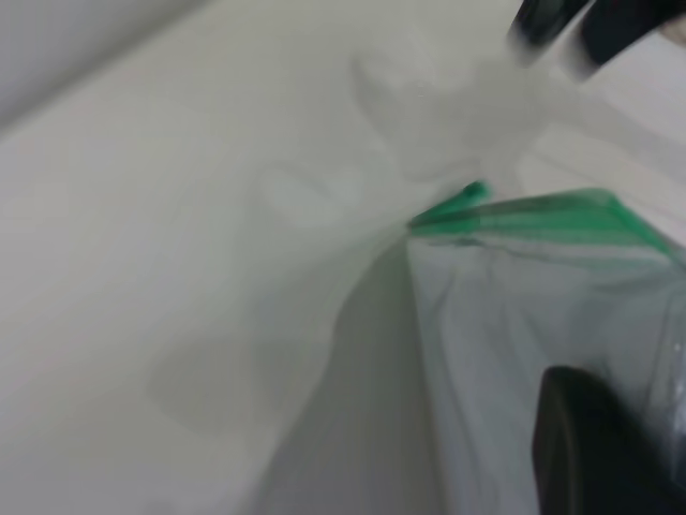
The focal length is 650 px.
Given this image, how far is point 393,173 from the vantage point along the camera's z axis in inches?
13.96

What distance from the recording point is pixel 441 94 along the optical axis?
0.422 metres

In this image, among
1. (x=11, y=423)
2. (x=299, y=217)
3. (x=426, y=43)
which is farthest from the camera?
(x=426, y=43)

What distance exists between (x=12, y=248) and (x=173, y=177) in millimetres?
79

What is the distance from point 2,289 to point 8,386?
47 mm

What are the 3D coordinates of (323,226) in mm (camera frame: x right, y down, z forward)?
(-13, -19, 321)

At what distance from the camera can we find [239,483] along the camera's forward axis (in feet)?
0.797

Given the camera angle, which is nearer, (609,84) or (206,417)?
(206,417)

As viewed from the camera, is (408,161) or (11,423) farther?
(408,161)

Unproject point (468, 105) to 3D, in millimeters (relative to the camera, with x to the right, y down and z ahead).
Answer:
(76, -103, 424)

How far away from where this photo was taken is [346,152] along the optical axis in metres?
0.354

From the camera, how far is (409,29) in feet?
1.509

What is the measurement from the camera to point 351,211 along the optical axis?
329mm

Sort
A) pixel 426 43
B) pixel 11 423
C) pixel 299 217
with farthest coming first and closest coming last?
pixel 426 43 → pixel 299 217 → pixel 11 423

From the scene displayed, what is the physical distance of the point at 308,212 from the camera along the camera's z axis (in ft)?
1.062

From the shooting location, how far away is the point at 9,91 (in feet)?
1.158

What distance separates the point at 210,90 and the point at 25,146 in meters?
0.098

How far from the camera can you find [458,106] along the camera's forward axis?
420 mm

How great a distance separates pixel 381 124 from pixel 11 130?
0.193 meters

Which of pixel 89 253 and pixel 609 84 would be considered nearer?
pixel 89 253

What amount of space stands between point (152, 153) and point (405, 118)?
0.148 metres

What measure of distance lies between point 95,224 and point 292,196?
9.2 centimetres

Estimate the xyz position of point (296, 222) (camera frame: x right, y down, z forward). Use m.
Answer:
(-0.026, -0.021, 0.320)
